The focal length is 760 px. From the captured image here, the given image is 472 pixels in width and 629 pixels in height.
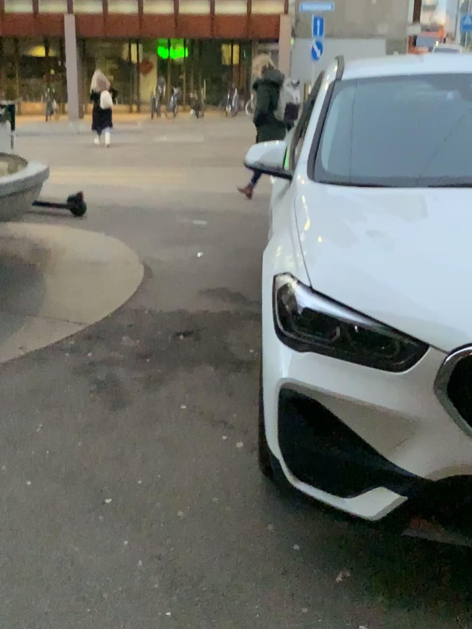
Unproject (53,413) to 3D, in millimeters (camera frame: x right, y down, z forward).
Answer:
(-801, 435, 3328)

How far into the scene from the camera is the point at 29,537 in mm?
2455

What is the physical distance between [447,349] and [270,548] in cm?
88

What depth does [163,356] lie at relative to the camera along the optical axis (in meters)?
3.99

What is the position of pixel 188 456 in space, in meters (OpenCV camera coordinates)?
(-0.19, 0.55, 3.01)

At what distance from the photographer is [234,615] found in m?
2.16

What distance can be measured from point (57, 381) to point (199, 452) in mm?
973

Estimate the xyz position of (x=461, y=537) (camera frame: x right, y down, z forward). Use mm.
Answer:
(612, 603, 2141)

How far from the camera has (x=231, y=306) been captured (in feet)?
15.7

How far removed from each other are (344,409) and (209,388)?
152 cm

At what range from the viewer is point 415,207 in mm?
2693

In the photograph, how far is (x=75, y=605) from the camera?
2.17 meters

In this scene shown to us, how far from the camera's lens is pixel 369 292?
2.19 m

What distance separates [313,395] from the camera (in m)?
2.22

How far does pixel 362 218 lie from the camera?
2.63m

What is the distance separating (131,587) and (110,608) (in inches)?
4.1
